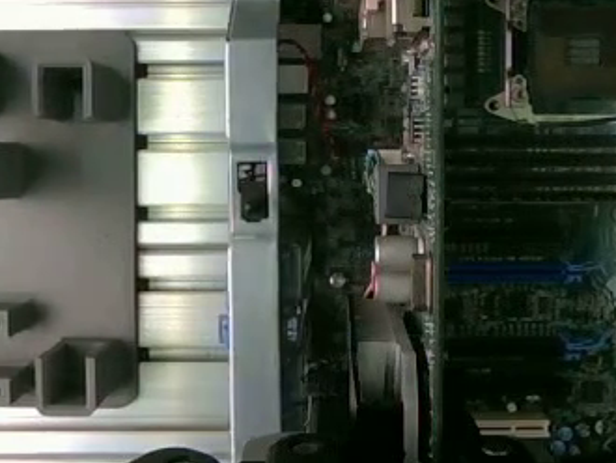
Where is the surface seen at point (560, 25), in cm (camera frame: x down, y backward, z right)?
(-10.8, -37.2, 13.3)

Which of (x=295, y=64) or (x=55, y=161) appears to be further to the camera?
(x=55, y=161)

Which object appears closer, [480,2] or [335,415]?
[335,415]

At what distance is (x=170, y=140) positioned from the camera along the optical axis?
410 mm

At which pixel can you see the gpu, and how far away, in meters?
(417, 338), 0.143 meters

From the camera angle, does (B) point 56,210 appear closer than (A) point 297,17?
No

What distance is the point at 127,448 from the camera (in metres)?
0.428

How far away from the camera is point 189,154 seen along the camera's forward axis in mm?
410

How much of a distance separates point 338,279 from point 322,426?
0.267m

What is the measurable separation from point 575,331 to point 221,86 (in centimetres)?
23.4

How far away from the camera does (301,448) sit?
4.44 inches

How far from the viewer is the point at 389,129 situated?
15.14 inches

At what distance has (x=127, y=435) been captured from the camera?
427 millimetres

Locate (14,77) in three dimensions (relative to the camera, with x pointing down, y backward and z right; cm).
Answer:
(-8.5, -40.7, -16.2)

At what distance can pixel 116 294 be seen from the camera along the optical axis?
0.416m

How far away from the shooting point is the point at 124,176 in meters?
0.410

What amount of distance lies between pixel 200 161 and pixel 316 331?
0.113 meters

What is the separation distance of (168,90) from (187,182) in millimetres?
52
